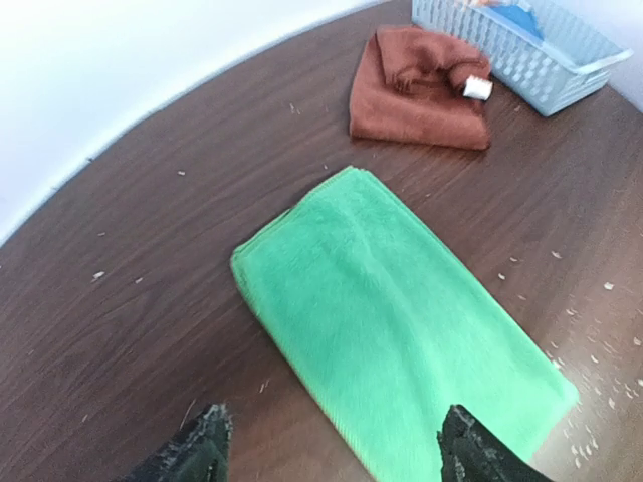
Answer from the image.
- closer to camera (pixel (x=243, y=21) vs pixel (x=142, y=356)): Pixel (x=142, y=356).
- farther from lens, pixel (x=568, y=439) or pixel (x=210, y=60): Pixel (x=210, y=60).
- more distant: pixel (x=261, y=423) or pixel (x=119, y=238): Pixel (x=119, y=238).
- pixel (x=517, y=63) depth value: 33 cm.
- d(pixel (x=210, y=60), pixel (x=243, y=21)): 8 cm.
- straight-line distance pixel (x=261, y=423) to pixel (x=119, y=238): 24 cm.
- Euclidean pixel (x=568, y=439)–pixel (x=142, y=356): 37 cm.
